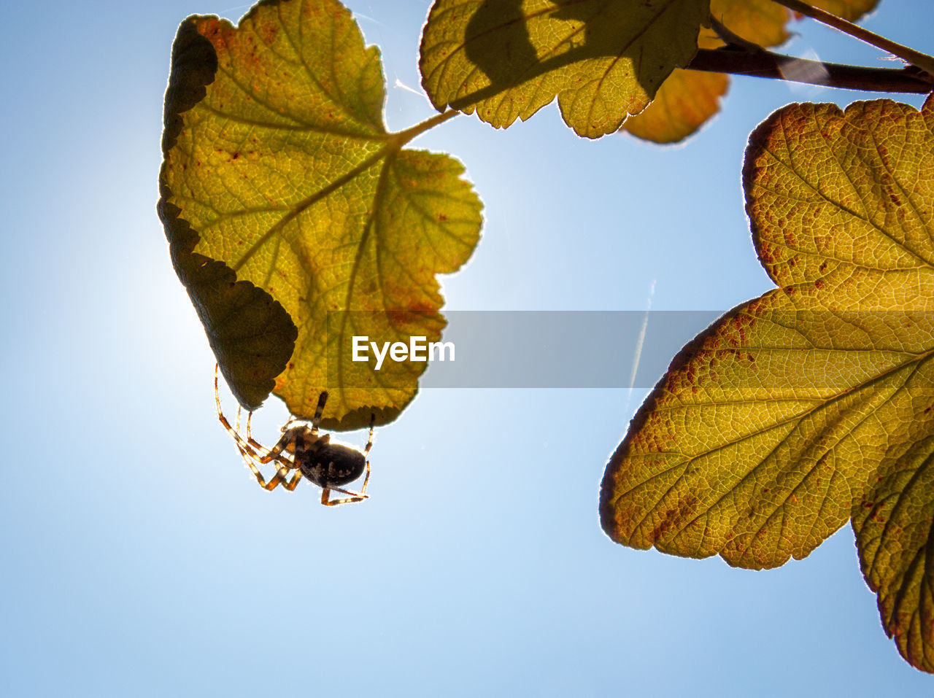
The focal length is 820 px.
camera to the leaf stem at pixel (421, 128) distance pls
About 5.4 in.
